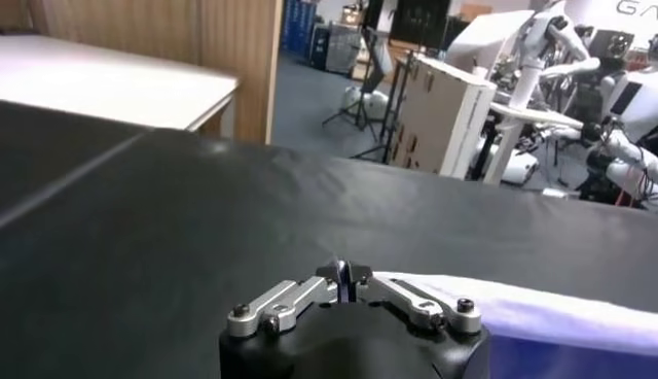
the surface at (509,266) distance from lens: 40.4 cm
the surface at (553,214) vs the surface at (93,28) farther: the surface at (93,28)
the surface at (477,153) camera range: 287.4 cm
